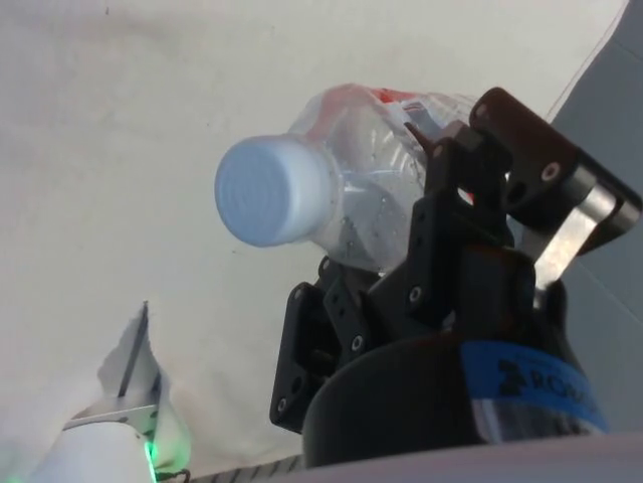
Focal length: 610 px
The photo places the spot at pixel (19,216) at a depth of 49 cm.
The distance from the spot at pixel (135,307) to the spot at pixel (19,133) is 23 cm.
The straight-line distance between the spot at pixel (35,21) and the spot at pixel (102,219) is 18 cm.
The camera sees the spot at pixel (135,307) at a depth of 62 cm.
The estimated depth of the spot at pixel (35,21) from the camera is 39 cm.
